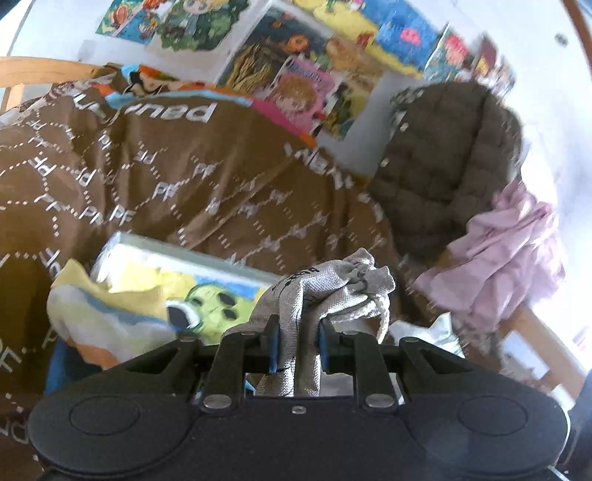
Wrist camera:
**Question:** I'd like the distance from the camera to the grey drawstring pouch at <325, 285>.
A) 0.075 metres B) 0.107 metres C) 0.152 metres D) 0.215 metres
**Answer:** C) 0.152 metres

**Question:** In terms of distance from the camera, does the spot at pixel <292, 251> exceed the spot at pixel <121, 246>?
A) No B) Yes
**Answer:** B) Yes

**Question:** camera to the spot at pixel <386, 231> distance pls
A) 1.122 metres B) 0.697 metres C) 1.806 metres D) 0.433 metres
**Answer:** B) 0.697 metres

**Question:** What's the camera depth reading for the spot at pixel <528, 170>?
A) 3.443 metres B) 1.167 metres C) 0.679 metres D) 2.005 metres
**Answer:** B) 1.167 metres

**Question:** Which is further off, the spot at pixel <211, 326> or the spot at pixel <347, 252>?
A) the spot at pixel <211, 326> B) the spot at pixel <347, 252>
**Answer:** B) the spot at pixel <347, 252>

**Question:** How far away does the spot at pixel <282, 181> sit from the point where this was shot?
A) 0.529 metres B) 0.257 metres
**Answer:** A) 0.529 metres

